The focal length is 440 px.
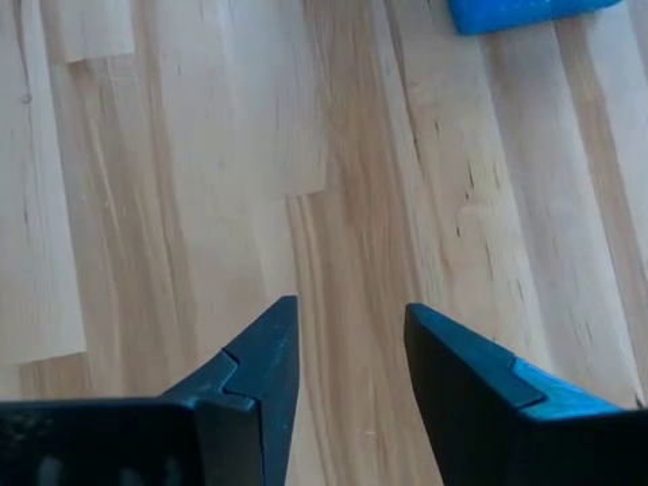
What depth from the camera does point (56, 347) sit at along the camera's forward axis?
8.11 inches

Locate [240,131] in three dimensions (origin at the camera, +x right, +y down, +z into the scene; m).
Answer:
(-0.042, -0.056, 0.222)

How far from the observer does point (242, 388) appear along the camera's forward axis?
63 mm

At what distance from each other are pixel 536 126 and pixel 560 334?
0.357 feet

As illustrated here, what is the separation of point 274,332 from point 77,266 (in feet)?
0.552

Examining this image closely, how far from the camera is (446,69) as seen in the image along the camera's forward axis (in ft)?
0.761

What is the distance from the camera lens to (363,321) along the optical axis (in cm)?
21.7

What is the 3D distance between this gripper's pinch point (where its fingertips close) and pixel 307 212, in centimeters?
11.7

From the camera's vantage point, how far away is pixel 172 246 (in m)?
0.214

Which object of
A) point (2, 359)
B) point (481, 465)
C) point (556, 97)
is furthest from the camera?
point (556, 97)

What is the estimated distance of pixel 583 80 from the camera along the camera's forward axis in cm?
23.6

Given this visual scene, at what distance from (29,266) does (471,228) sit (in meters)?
0.219

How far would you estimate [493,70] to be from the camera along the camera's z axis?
234 millimetres

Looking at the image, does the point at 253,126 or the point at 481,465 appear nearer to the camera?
the point at 481,465

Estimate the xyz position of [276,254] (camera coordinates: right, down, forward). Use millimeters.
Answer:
(-24, 6, 217)

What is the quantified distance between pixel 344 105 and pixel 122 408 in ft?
0.691

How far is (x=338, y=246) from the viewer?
0.219 meters

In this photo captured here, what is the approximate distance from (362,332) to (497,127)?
128 millimetres

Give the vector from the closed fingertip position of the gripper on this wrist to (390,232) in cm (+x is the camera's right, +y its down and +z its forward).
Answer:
(2.3, -2.4, 11.2)

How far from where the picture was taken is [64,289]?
0.209 metres

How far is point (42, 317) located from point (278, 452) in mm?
181

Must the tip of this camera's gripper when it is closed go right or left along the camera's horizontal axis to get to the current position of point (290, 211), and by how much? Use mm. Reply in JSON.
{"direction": "left", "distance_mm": 27}

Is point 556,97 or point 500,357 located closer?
point 500,357

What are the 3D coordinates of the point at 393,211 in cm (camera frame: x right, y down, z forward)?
(3.5, -1.6, 22.3)

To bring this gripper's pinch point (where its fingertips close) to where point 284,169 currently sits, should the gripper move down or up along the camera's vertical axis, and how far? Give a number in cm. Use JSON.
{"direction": "up", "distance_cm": 5.6}

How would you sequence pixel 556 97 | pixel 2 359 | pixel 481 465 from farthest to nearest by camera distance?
pixel 556 97 → pixel 2 359 → pixel 481 465
